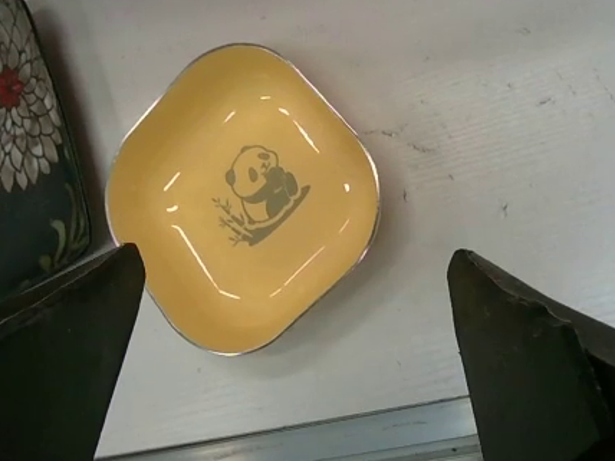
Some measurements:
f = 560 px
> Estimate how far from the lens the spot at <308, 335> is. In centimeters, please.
approximately 31.6 centimetres
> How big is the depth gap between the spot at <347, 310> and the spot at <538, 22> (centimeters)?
approximately 4.0 centimetres
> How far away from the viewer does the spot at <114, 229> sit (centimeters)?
approximately 32.5 centimetres
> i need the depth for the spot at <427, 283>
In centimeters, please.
approximately 29.1 centimetres
